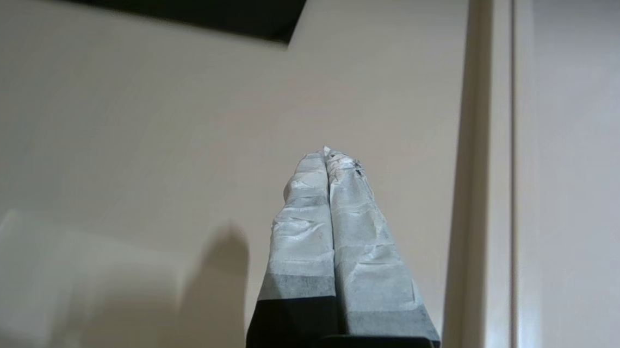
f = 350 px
The actual distance between the point at (457, 4) and the point at (64, 221) is close to 365 mm.
The photo places the point at (618, 34) at a depth of 310 mm.
From where the picture was taken, the point at (466, 141) is about 246 mm away.
Straight-line distance, the point at (618, 34) to the point at (152, 273): 421 mm.
The point at (457, 4) is at a depth of 323 mm.
